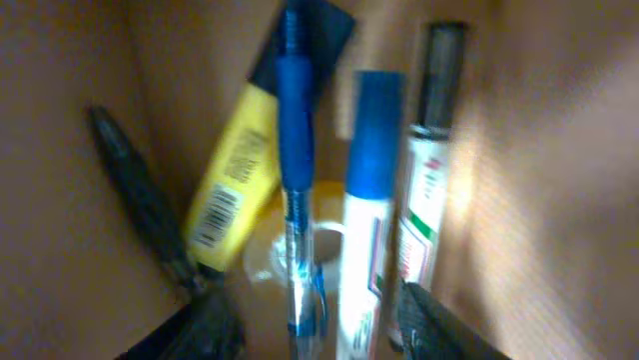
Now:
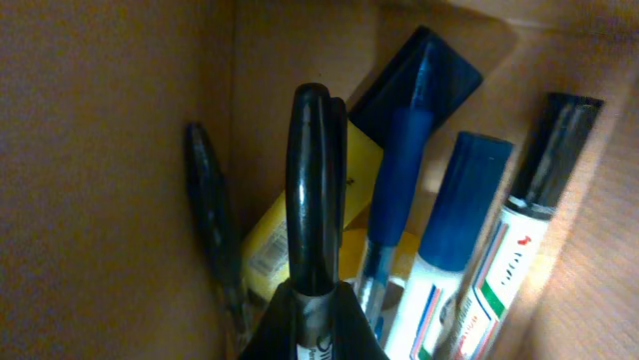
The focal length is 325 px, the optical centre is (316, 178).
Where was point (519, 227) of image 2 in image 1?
[424, 151]
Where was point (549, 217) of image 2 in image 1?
[450, 137]
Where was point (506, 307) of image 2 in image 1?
[435, 230]
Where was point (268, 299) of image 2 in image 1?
[218, 269]
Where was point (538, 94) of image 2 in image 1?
[419, 26]
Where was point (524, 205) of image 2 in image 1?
[425, 131]
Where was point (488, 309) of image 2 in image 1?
[419, 235]
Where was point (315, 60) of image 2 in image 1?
[208, 32]
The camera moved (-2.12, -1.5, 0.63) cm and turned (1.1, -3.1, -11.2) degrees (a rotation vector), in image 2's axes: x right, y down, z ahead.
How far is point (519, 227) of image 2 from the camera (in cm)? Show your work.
In image 1: (424, 151)
Lens distortion: small
Without the rotation = (424, 151) rotated by (-1.1, 3.1, 11.2) degrees = (446, 180)
Disparity in x = 446 − 519 = -73 px
Pixels from centre = 446 − 316 = 130 px
Depth = (focal length × move right − pixels from centre × move ahead) / disparity = (325 × (-2.12) − 130 × 0.63) / (-73) = (-689 − 81.9) / (-73) = -770.9 / (-73) = 10.6 cm
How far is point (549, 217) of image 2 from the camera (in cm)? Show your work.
In image 1: (450, 137)
Lens distortion: small
Without the rotation = (450, 137) rotated by (-1.1, 3.1, 11.2) degrees = (476, 171)
Disparity in x = 476 − 549 = -73 px
Pixels from centre = 476 − 316 = 160 px
Depth = (focal length × move right − pixels from centre × move ahead) / disparity = (325 × (-2.12) − 160 × 0.63) / (-73) = (-689 − 100.8) / (-73) = -789.8 / (-73) = 10.8 cm
